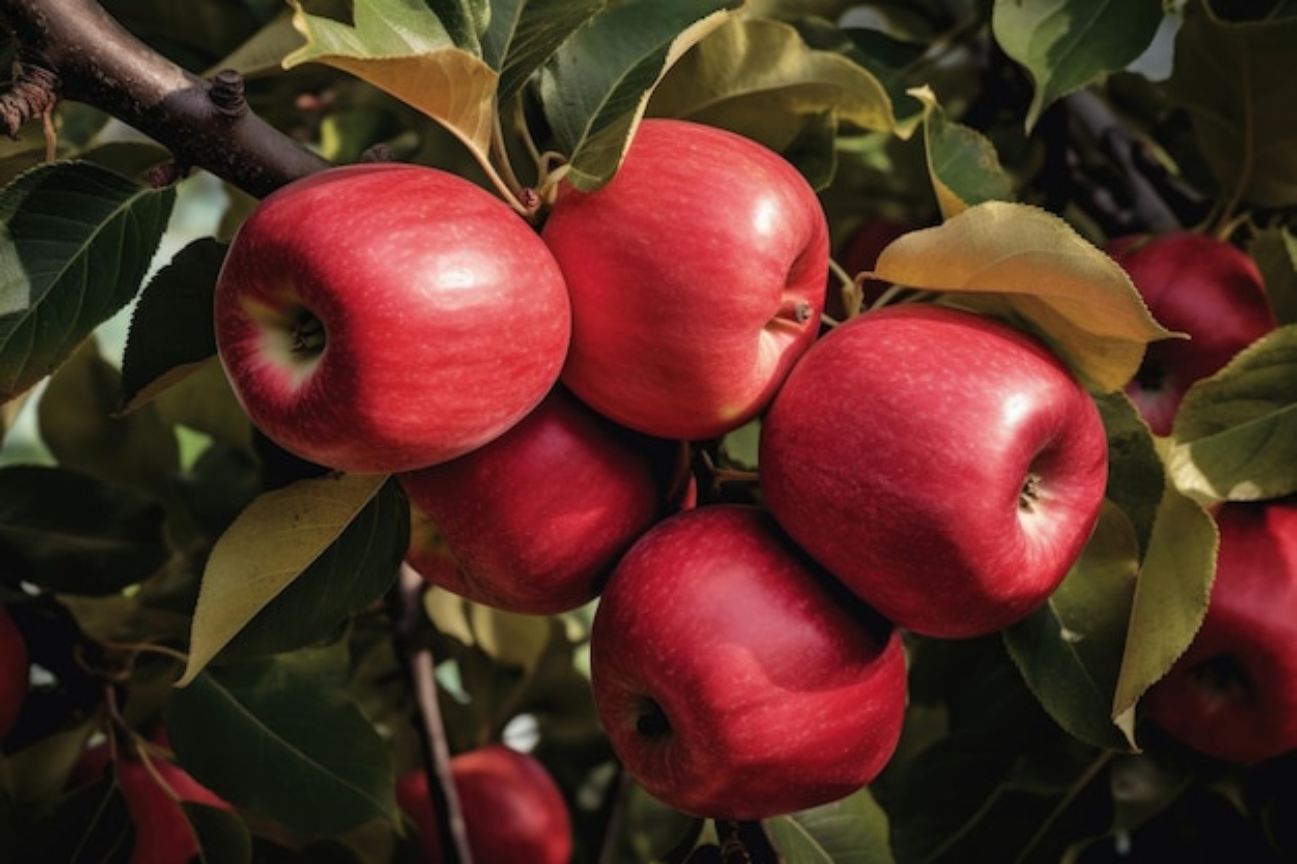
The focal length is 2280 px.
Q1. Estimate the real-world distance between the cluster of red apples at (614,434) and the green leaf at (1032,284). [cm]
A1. About 10.5 centimeters apart.

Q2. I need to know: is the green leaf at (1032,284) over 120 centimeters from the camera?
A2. No

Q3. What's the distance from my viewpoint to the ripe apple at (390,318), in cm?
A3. 48.5 centimeters or so.

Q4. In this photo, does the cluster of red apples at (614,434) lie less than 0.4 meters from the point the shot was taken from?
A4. No

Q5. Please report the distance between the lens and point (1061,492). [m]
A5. Maybe 0.537 meters.

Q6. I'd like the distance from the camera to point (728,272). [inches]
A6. It's about 20.1 inches away.

